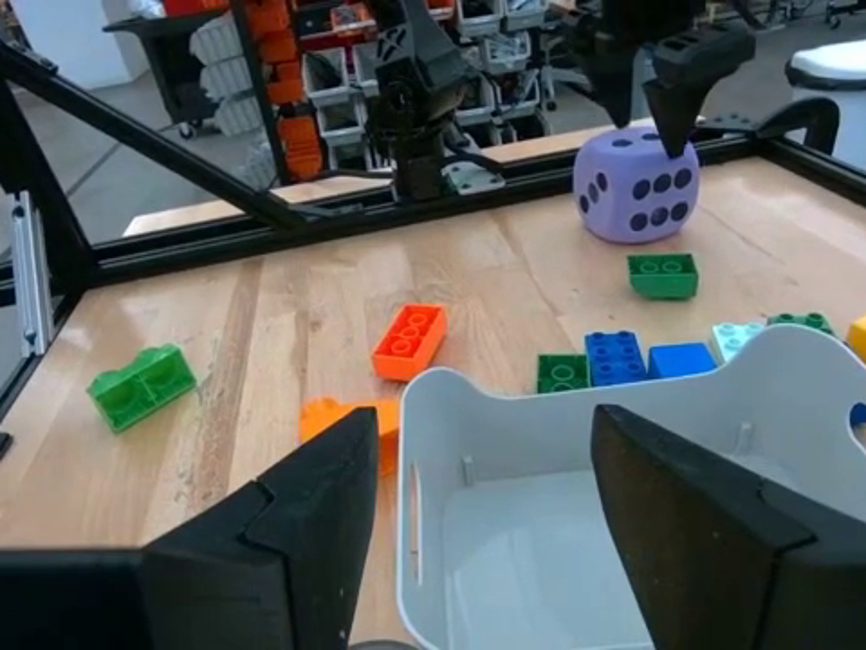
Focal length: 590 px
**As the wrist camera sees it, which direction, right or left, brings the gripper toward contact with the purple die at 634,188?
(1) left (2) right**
2

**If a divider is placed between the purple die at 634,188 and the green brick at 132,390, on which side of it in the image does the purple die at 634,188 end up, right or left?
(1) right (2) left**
1

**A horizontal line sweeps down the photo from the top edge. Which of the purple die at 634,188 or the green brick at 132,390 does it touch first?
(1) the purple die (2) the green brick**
1

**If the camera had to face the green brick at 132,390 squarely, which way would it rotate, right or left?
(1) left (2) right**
1

